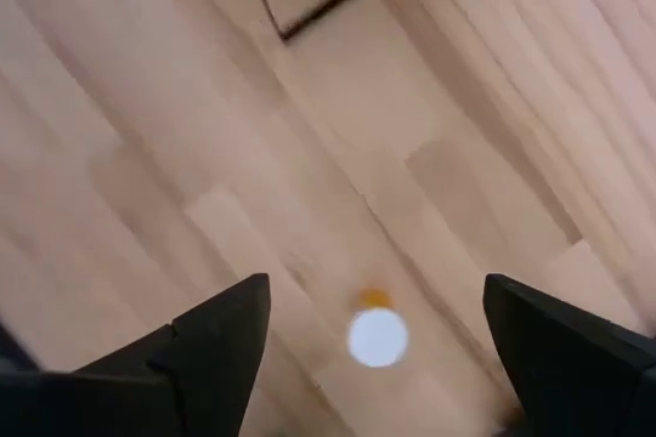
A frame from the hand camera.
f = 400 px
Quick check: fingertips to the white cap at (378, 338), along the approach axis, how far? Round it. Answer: 15 cm or so.
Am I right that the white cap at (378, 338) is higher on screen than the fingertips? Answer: No.
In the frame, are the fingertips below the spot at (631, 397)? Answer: No.
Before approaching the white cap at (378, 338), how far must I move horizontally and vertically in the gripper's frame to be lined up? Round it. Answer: You'd move 1 cm right and 13 cm down.
